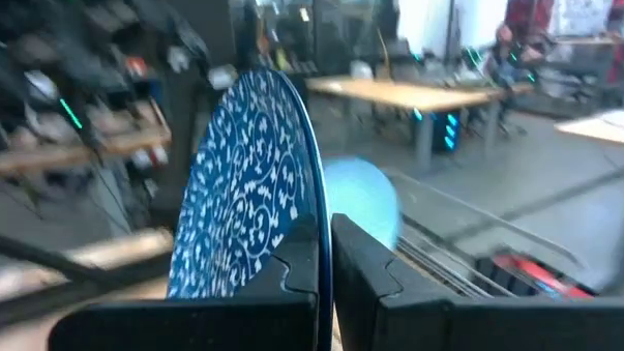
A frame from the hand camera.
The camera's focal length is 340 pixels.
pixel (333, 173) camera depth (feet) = 1.7
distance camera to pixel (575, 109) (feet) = 14.1
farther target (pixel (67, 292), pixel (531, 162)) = pixel (531, 162)
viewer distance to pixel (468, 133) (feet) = 12.1
